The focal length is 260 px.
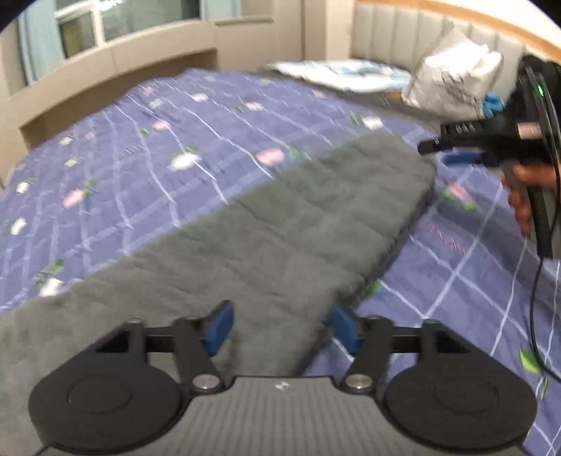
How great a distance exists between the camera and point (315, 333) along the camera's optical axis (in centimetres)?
17.4

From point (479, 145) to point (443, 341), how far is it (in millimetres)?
254

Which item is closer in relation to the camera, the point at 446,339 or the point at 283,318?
the point at 446,339

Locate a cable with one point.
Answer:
(532, 304)

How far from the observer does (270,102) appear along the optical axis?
0.581 meters

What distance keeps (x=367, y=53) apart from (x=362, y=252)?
1.755m

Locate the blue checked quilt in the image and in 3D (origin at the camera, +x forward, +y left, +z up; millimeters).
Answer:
(147, 147), at (480, 290, 206)

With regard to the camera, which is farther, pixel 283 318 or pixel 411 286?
pixel 411 286

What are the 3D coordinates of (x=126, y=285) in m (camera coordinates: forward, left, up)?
(0.197, 0.138, -0.037)

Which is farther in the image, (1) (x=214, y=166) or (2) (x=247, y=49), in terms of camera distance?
(2) (x=247, y=49)

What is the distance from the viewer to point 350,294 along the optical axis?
19.6cm

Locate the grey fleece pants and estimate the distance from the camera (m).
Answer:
(281, 239), 0.240 m

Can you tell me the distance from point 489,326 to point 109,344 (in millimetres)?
275

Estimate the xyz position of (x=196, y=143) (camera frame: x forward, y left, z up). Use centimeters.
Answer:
(45.2, 16.5, 18.9)

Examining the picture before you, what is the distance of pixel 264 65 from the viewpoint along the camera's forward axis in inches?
63.55

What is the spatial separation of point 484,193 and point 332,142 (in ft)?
0.884

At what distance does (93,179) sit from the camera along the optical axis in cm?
40.5

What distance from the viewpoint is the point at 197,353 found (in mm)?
72

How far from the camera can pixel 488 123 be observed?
188 mm

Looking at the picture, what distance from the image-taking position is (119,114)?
0.741m
